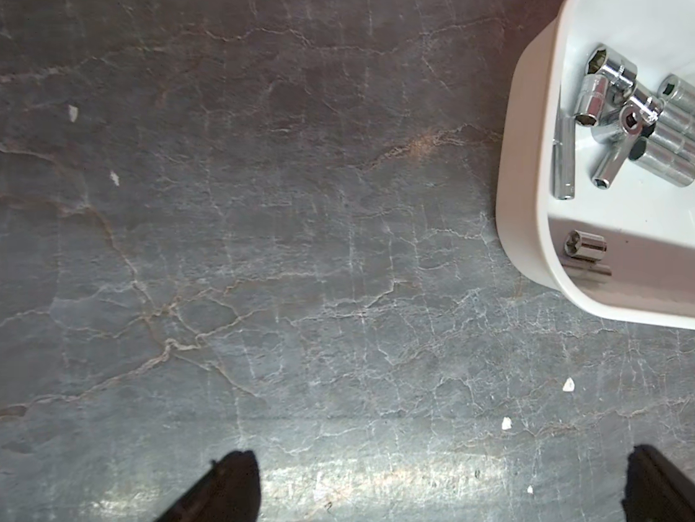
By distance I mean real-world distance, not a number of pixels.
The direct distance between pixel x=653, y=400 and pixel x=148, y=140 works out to 33.7 centimetres.
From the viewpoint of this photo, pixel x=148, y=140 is 20.9 centimetres away.
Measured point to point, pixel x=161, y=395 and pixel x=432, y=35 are 21.6 centimetres apart.
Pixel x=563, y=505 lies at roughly 25.4 centimetres from the camera.
